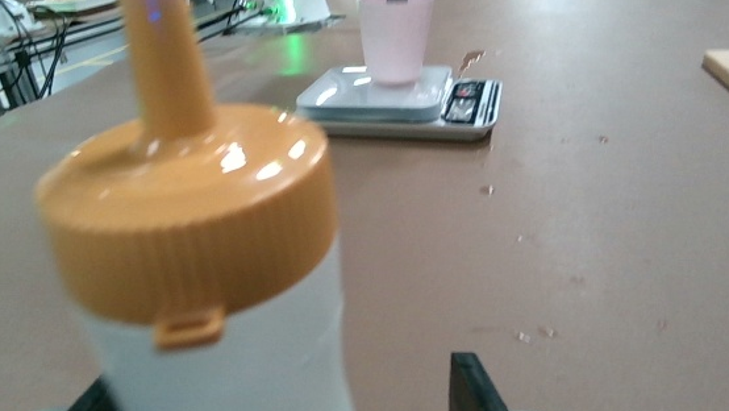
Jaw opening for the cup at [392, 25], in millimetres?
Roughly 66 mm.
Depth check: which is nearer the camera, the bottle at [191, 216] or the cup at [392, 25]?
The bottle.
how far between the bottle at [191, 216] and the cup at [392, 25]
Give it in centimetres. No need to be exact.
Approximately 45 cm.
